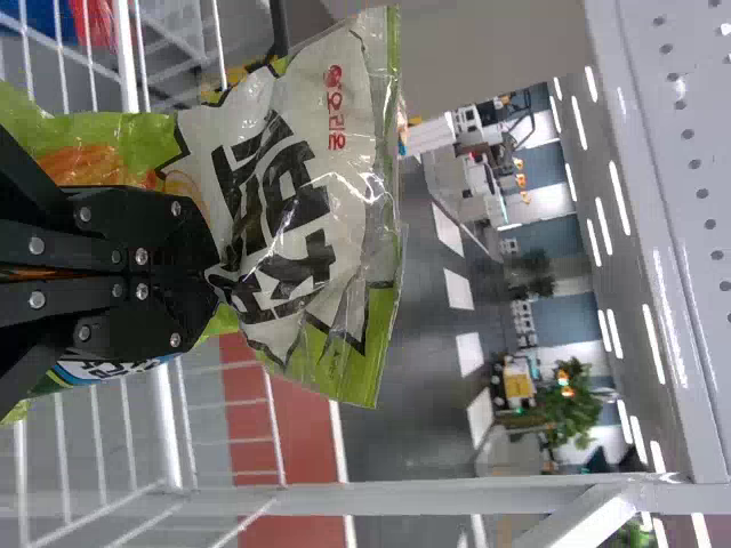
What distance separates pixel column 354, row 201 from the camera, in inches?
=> around 5.6 in
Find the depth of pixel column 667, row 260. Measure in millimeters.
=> around 229 mm
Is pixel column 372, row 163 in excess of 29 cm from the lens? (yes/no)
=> no
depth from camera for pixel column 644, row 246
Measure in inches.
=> around 9.2 in
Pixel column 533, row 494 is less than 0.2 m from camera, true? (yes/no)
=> no
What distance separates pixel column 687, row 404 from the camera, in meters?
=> around 0.221 m
